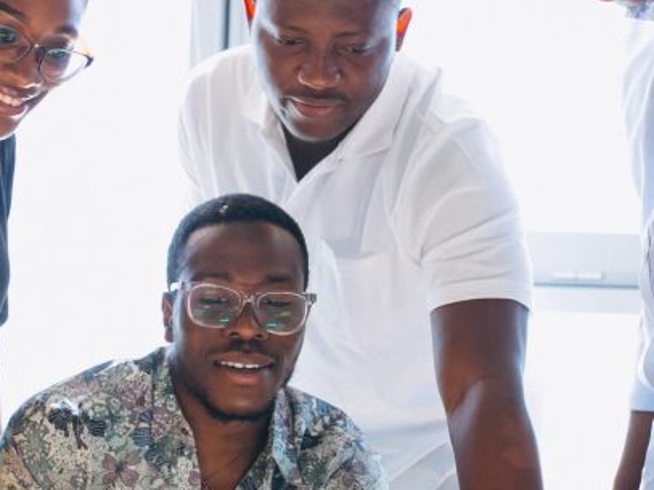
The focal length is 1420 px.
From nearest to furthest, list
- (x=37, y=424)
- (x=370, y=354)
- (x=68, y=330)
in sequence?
1. (x=37, y=424)
2. (x=370, y=354)
3. (x=68, y=330)

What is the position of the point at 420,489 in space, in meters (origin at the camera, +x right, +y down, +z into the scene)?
(0.14, 0.36, 2.10)

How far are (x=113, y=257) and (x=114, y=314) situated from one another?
12 centimetres

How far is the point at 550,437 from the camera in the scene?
10.1ft

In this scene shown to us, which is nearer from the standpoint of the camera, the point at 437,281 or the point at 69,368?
the point at 437,281

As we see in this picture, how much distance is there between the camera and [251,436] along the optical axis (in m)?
1.88

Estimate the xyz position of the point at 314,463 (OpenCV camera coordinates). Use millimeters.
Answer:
(-17, 288, 1865)

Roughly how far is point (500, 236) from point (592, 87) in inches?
51.3

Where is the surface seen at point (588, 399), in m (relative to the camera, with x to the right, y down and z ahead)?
(0.57, 0.34, 3.11)

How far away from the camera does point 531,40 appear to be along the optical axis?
3.13 metres

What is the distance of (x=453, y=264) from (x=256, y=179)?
15.9 inches

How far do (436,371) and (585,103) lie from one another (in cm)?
136

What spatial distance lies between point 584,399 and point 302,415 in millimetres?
1341

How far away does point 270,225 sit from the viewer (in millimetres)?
1914

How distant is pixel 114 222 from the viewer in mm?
3047

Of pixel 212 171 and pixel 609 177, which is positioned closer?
pixel 212 171

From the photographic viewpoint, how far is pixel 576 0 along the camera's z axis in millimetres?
3129

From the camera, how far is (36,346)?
3.03 meters

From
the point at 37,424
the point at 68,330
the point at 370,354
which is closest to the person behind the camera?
the point at 37,424

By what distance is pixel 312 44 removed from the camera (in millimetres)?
1866

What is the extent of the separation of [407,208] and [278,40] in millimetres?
305

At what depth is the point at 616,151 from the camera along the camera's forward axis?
3107 mm

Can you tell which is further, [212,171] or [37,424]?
[212,171]
